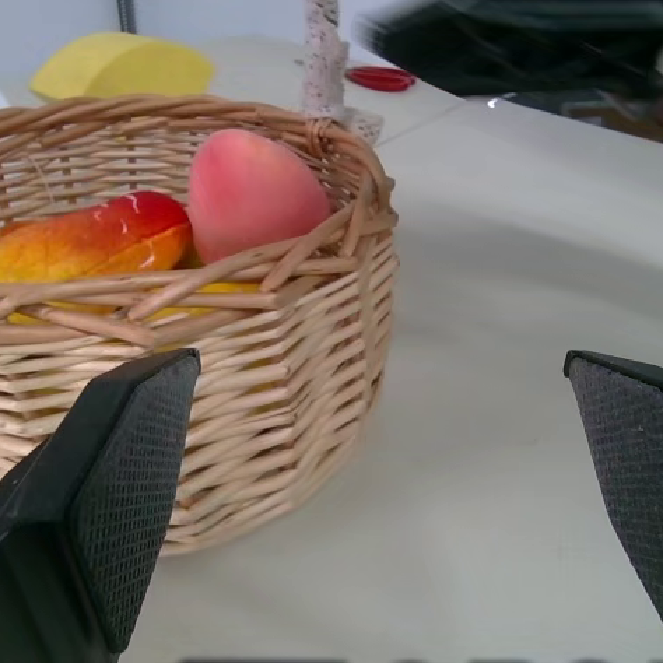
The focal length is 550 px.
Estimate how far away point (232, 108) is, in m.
0.256
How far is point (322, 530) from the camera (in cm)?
19.9
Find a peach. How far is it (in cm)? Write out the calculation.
Pixel: (256, 195)
Edges: (189, 204), (308, 169)
Apparent size = sqrt((308 - 189)^2 + (204 - 169)^2) = 124 px
Real size ≈ 5.1 cm
Distance from the camera = focal length * real size / apparent size = 550 * 5.1 / 124 = 22.6 cm
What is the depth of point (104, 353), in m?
0.136
